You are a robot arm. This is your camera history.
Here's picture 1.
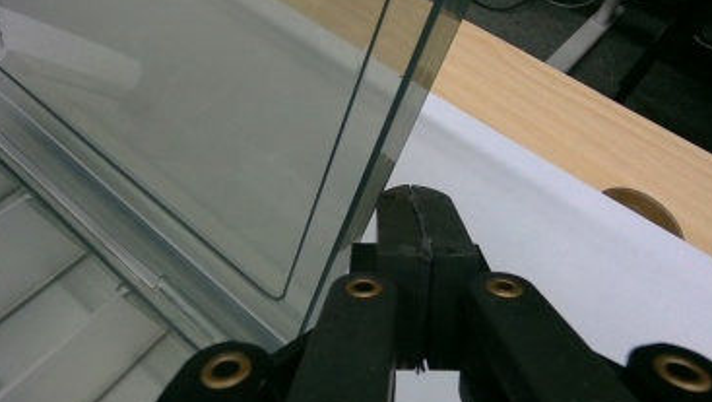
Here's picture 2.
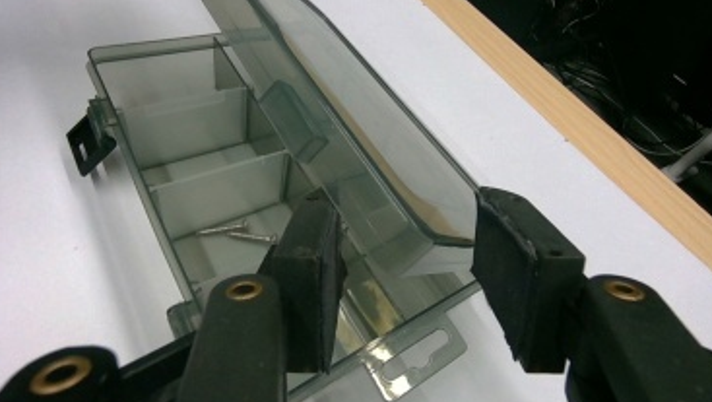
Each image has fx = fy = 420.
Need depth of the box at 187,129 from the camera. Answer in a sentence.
Seen from the camera, the box at 187,129 lies at a depth of 222 millimeters.
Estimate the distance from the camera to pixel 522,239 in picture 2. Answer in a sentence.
The distance between the lens and pixel 522,239 in picture 2 is 77 millimeters.
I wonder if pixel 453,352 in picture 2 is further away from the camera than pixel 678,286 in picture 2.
No.
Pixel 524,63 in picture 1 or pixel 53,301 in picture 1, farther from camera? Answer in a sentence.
In terms of distance to the camera, between pixel 524,63 in picture 1 and pixel 53,301 in picture 1 the larger belongs to pixel 524,63 in picture 1.
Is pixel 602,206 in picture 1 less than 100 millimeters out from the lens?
No.
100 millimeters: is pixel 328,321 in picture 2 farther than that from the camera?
No.
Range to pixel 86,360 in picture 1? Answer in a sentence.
From where the picture was taken, pixel 86,360 in picture 1 is about 127 millimeters away.
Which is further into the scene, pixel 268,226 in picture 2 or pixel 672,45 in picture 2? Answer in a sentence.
As for pixel 268,226 in picture 2 and pixel 672,45 in picture 2, the farther away is pixel 672,45 in picture 2.
